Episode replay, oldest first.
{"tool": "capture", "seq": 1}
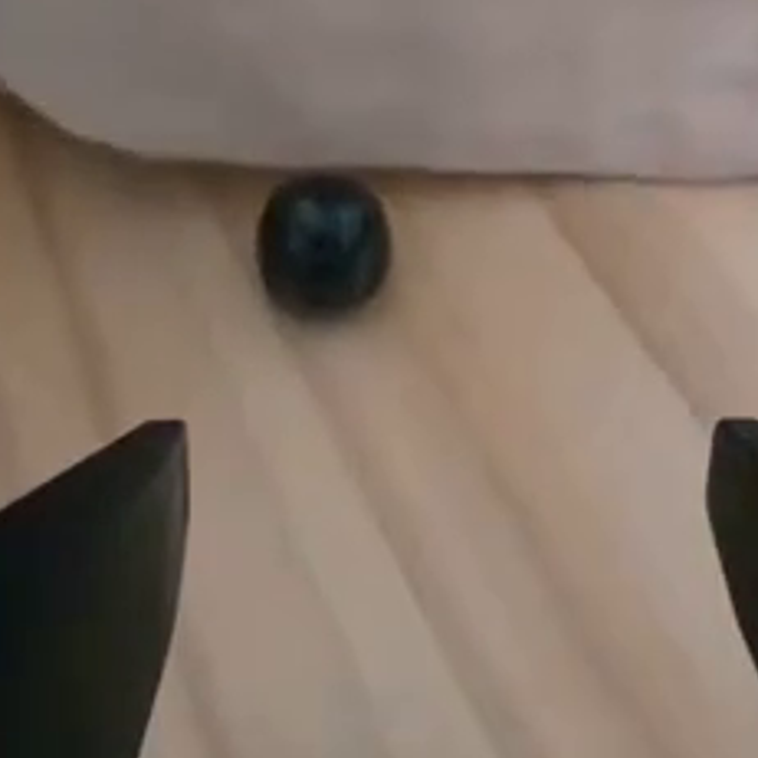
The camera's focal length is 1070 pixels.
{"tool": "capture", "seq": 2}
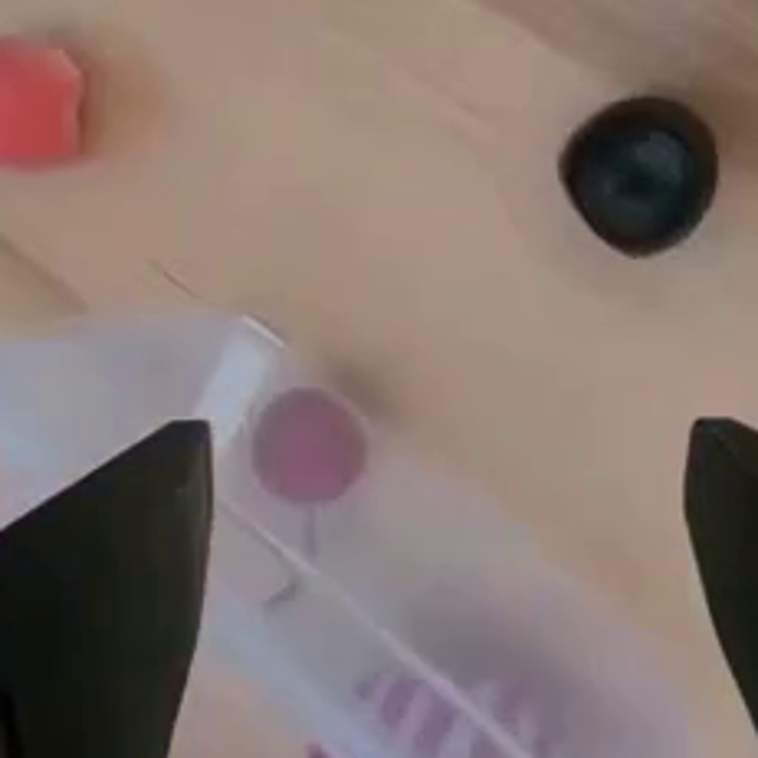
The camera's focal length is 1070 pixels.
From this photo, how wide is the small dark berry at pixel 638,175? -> About 2.5 cm.
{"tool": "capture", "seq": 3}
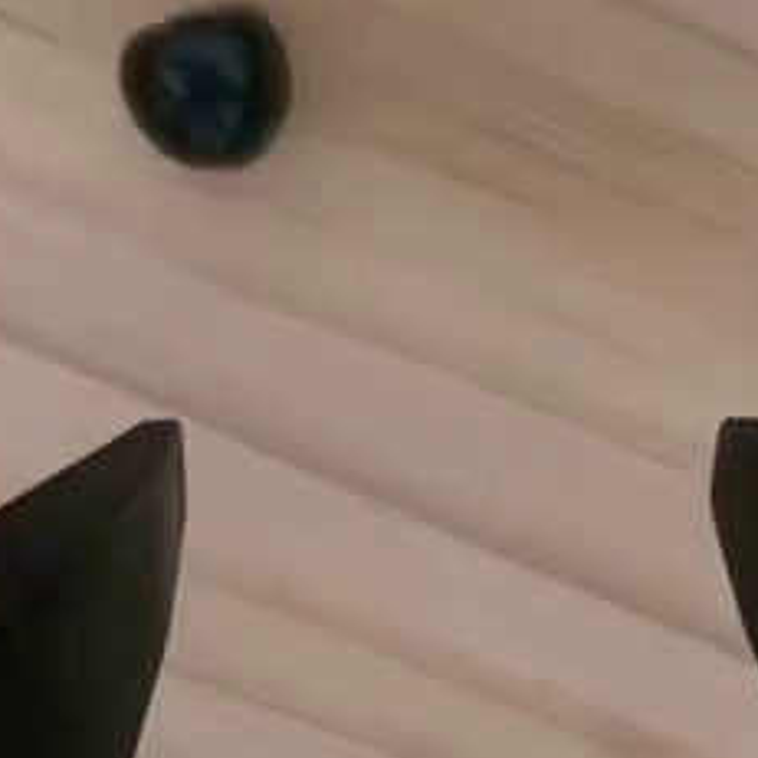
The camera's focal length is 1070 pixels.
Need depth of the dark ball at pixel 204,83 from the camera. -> The depth is 16.6 cm.
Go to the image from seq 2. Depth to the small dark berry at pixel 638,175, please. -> Roughly 17.5 cm.
